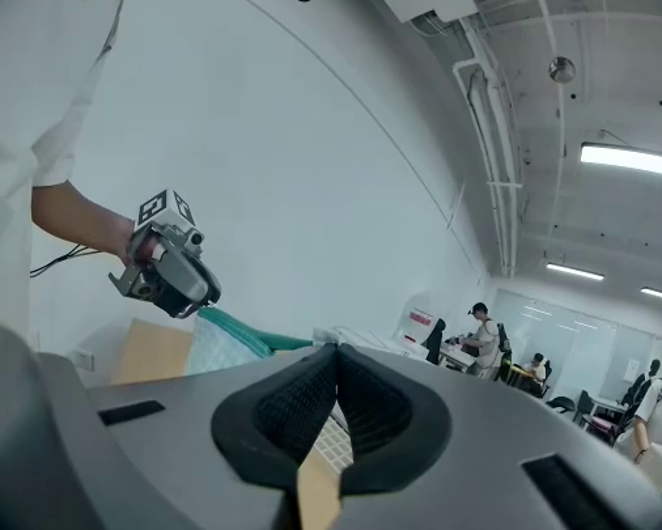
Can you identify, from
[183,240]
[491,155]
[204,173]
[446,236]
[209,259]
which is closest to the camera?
[183,240]

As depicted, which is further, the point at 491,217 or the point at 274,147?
the point at 491,217

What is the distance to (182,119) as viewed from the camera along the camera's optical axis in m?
0.524

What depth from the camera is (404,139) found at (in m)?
1.231

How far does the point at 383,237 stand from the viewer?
1.353 meters

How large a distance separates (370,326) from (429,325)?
564 mm

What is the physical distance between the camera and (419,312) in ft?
5.568

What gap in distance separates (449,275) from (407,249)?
121.1cm

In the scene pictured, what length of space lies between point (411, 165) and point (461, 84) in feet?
2.492

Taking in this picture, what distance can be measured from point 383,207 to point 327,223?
0.470 meters

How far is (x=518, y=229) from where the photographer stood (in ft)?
10.316

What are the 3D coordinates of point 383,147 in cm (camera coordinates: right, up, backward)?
(34.7, 77.0, -113.5)

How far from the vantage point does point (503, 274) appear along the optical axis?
3.964 metres

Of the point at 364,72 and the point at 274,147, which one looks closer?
the point at 274,147

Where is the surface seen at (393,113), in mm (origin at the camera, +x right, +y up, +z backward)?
(430, 1050, -1105)

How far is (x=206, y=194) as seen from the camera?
67.0 centimetres

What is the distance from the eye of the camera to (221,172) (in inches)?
26.67

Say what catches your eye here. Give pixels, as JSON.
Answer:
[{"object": "band", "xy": [257, 335]}]
